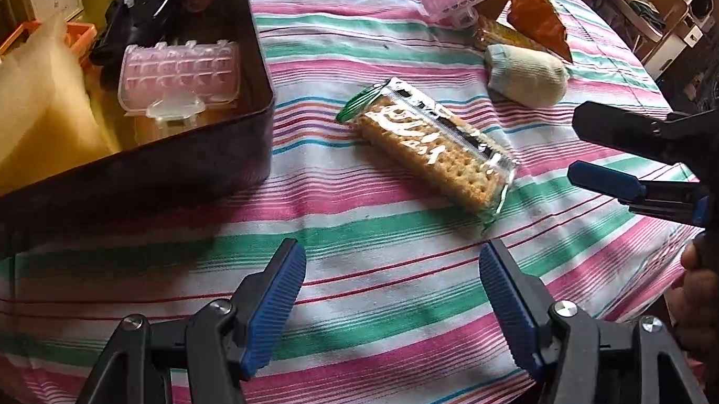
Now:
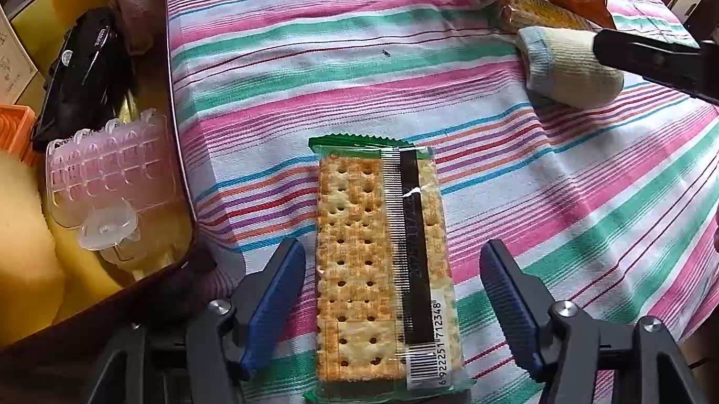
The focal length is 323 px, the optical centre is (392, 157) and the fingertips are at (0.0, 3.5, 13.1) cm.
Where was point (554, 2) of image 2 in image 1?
[521, 32]
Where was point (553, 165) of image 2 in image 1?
[501, 139]
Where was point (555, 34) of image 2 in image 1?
[514, 49]
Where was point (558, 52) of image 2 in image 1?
[514, 61]
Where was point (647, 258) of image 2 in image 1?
[583, 221]
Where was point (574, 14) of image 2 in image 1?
[536, 43]
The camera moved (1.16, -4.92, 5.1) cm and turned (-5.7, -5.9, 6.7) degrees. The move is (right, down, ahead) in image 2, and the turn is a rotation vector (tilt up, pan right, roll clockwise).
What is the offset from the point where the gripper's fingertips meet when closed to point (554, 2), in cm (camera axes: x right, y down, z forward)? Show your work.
In image 1: (521, 32)
Lens distortion: too large to triangulate
Estimated depth ≈ 23.8 cm
Right of the camera ≈ 14.5 cm
Down from the camera ≈ -13.8 cm
From the fingertips = (right, down, depth) - fingertips = (14.5, -13.8, 23.8) - (0.0, 3.5, 13.1) = (14.5, -17.3, 10.7) cm
Would the fingertips close on that exact spot? no
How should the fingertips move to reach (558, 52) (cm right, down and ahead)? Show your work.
In image 1: (514, 61)
Lens distortion: large, but it mostly cancels out here
Without the rotation = (514, 61) rotated by (5.7, 5.9, -6.7) degrees = (544, 3)
Disparity in y = 3 - 52 = -49 px
Pixels from centre = 3 - 157 = -154 px
Depth = (focal length · move down - pixels from centre · move ahead) / disparity = (323 · (-4.92) - (-154) · 5.1) / (-49) = (-1589.16 - (-785.4)) / (-49) = -803.76 / (-49) = 16.4 cm
Right of the camera ≈ 9.7 cm
Down from the camera ≈ -6.2 cm
From the fingertips = (right, down, depth) - fingertips = (9.7, -6.2, 16.4) - (0.0, 3.5, 13.1) = (9.7, -9.7, 3.3) cm
Would the fingertips close on that exact spot? no
